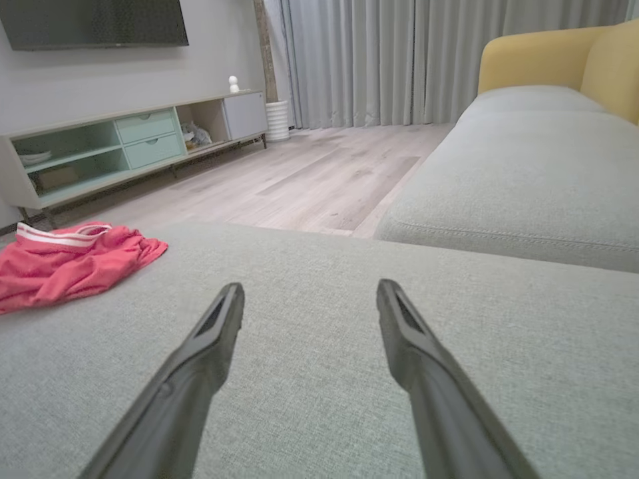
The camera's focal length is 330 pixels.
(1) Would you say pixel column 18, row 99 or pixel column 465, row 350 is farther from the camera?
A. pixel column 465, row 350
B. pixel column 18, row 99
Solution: B. pixel column 18, row 99
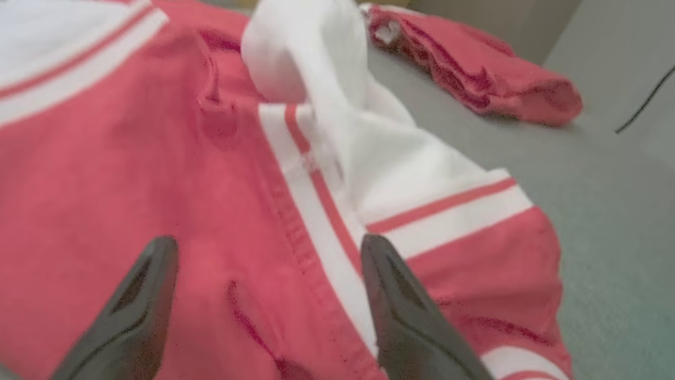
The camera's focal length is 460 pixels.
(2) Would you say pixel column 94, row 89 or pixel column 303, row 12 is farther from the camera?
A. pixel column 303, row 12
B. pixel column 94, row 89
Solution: A. pixel column 303, row 12
